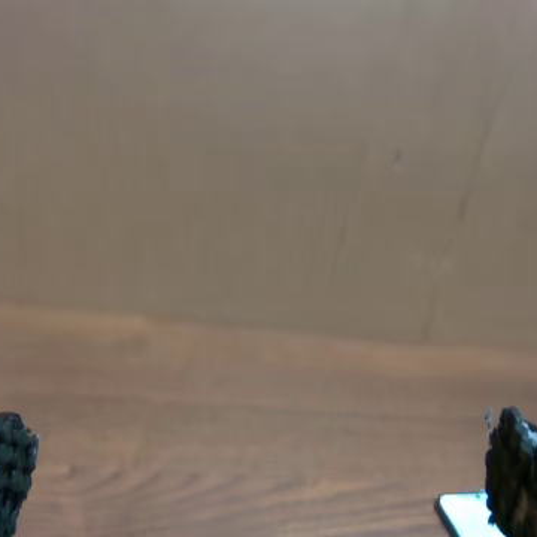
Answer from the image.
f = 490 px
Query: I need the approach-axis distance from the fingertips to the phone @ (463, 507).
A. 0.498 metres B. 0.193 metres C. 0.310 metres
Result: B.
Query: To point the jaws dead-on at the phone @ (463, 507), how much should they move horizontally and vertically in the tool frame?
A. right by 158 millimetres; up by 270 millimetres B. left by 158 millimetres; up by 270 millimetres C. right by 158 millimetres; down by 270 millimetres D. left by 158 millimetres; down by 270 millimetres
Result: C.
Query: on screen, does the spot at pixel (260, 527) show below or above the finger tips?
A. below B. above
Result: A.
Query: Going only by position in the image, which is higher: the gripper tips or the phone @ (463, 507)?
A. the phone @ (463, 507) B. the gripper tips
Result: B.
